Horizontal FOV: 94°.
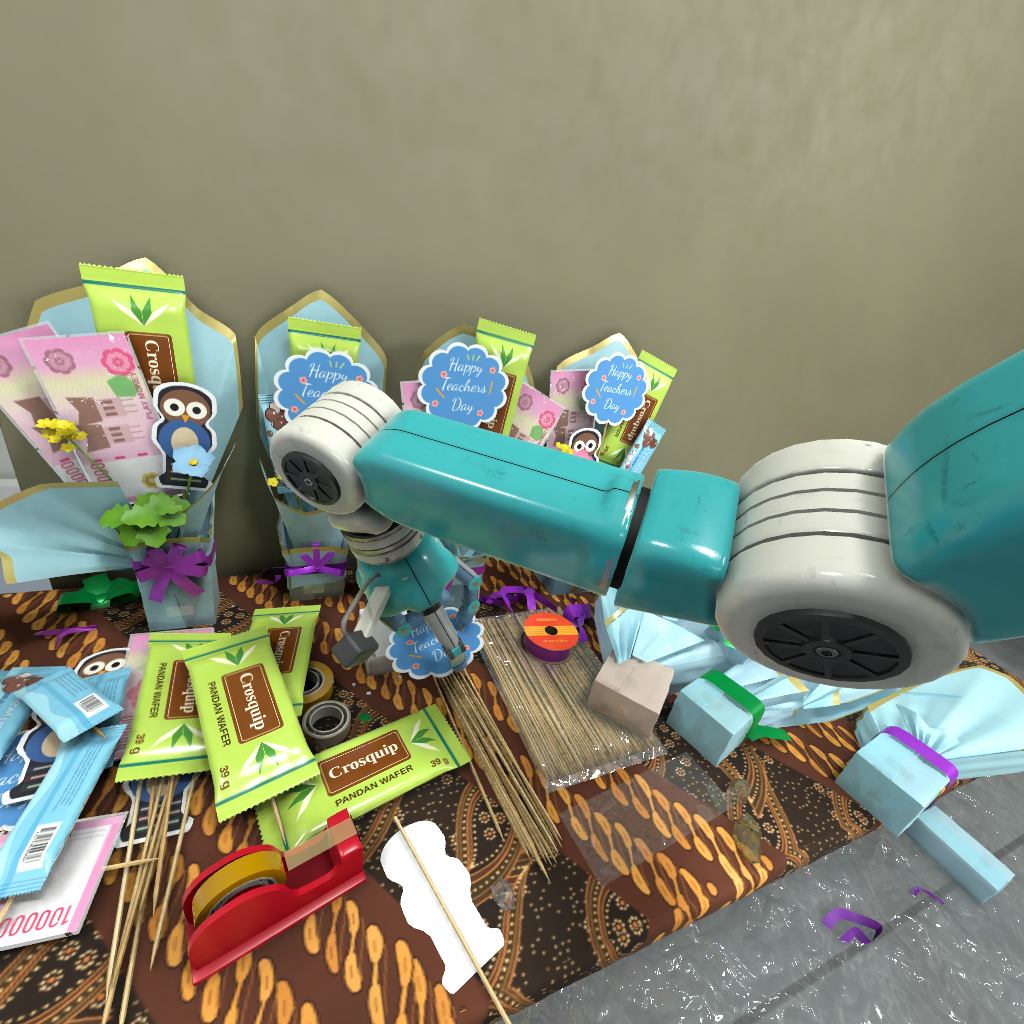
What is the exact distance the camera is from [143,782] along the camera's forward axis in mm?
348

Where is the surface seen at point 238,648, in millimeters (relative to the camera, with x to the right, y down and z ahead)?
(-241, 120, 421)

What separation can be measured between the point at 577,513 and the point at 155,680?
0.390m

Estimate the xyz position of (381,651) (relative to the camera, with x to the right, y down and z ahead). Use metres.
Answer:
(-0.128, 0.137, 0.471)

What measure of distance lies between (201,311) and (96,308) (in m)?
0.078

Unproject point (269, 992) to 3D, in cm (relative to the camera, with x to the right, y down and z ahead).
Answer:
(-13.5, 26.8, 26.7)

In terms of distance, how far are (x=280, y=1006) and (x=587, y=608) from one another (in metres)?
0.431

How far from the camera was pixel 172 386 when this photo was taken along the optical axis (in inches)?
15.78

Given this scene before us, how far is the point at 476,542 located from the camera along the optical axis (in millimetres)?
287

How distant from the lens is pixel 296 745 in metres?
0.363

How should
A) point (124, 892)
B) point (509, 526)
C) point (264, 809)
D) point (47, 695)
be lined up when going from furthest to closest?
point (47, 695) > point (264, 809) > point (124, 892) > point (509, 526)

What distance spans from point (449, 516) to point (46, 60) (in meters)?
0.445

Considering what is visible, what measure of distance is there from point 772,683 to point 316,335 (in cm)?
57.4

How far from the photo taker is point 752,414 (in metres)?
0.779

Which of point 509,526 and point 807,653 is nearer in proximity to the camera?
point 807,653

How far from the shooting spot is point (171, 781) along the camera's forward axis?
0.347m

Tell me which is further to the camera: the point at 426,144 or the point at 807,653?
the point at 426,144

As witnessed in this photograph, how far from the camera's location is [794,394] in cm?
79.4

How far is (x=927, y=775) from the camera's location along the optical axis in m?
0.424

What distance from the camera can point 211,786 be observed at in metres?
0.357

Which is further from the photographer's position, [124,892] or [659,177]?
[659,177]

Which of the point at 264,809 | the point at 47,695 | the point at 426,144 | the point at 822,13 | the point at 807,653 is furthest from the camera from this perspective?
the point at 822,13

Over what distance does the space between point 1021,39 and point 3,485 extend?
1.840 m
